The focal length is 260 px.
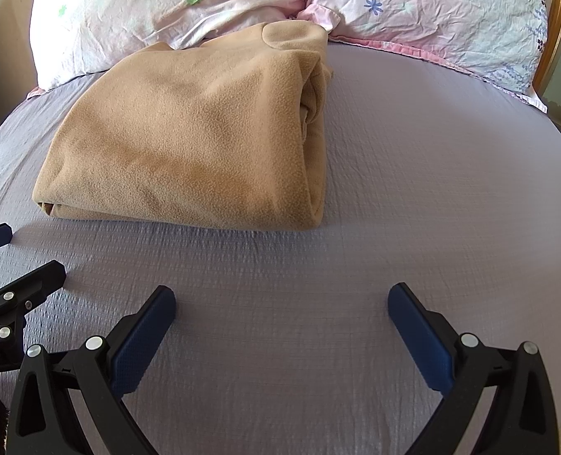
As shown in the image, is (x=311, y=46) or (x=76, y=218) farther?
(x=311, y=46)

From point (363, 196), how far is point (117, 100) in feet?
0.560

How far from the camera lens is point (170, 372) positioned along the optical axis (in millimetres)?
94

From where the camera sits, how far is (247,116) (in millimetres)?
100

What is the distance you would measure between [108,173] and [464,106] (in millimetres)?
339

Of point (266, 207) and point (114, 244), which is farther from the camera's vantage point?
point (114, 244)

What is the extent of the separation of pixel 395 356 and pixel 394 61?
345 millimetres

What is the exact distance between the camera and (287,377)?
0.095m

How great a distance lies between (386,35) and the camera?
0.263 meters

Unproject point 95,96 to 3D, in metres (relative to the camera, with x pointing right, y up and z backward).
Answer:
(-0.138, 0.095, -0.133)

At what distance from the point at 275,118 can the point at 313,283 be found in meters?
0.075

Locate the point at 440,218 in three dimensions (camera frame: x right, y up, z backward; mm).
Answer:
(98, 5, -135)

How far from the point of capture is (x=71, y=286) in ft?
0.366

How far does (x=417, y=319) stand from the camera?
82 millimetres

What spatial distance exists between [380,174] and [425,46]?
30.2 cm

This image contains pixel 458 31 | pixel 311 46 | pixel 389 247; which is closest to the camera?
pixel 389 247

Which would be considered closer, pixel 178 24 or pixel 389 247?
pixel 389 247

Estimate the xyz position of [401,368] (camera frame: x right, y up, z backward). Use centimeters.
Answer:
(5.4, -6.5, -9.4)

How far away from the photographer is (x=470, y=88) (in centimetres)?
24.7

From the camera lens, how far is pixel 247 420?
85 mm

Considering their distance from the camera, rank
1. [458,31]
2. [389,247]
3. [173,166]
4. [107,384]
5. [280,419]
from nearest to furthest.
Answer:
[107,384]
[280,419]
[173,166]
[389,247]
[458,31]

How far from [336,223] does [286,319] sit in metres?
0.057

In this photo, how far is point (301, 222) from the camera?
9.9cm
